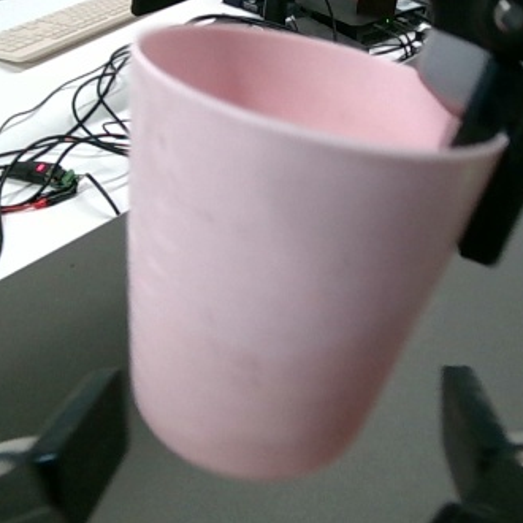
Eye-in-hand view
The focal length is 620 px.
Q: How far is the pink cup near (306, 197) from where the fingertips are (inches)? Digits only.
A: 3.4
